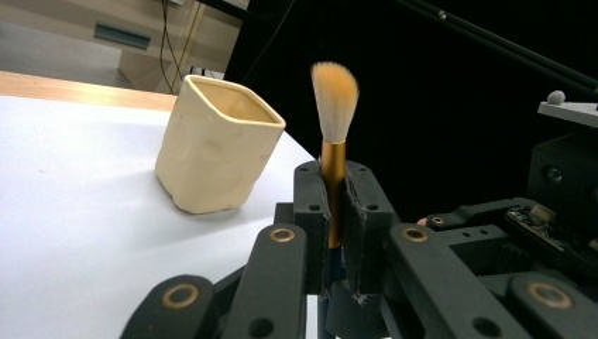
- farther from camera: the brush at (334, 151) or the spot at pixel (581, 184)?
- The spot at pixel (581, 184).
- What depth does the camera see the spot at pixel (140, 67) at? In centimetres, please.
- Approximately 167.0 cm.
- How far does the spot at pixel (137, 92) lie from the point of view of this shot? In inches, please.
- Approximately 18.8 in.
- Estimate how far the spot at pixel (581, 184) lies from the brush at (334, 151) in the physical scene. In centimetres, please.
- Approximately 11.2 cm.
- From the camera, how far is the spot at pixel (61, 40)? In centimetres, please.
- Approximately 178.6 cm.
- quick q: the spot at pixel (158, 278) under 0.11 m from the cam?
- No.
